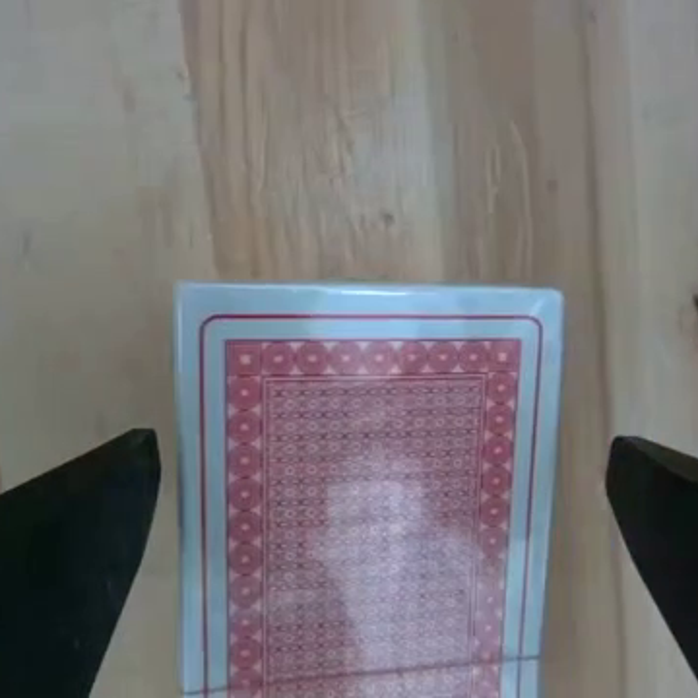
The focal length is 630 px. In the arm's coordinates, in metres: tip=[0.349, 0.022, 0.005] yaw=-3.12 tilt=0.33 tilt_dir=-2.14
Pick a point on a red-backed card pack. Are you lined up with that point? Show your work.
Red-backed card pack: at (367, 493)
Going straight down, the gripper lands at: (390, 458)
Offset right in the image ≈ -0.004 m
Offset up in the image ≈ -0.006 m
Image right, in the arm's axes = (cos(yaw), sin(yaw)) = (cos(-3.12), sin(-3.12)) = (-1.000, -0.022)
Image up, in the arm's axes = (-sin(yaw), cos(yaw)) = (0.022, -1.000)
Move = offset right × image right + offset up × image up = -0.004 × (-1.000, -0.022) + (-0.006) × (0.022, -1.000) = (0.004, 0.006) m
New position = tip + move = (0.349, 0.022) + (0.004, 0.006) = (0.353, 0.028) m
Length of the move = √(0.004² + 0.006²) = 0.007 m
Lined up (within 0.02 m)? 0.007 < 0.02, so yes
